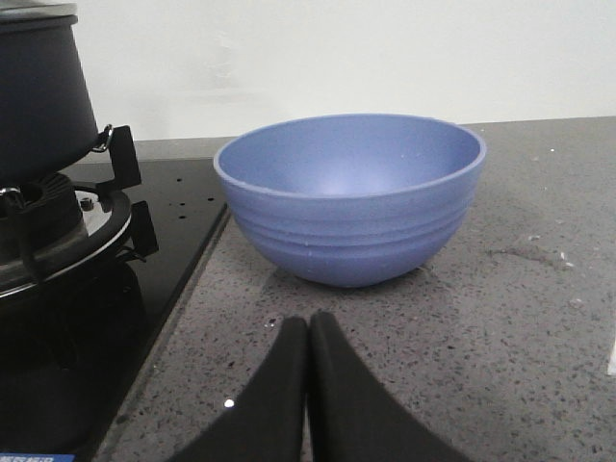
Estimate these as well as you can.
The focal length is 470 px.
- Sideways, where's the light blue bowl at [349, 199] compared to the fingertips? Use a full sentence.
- In the left-right direction, the light blue bowl at [349, 199] is displaced from the claw by 17 mm to the right.
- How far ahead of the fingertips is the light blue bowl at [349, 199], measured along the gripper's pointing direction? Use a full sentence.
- Projected onto the approach axis, the distance from the fingertips to the light blue bowl at [349, 199] comes to 94 mm.
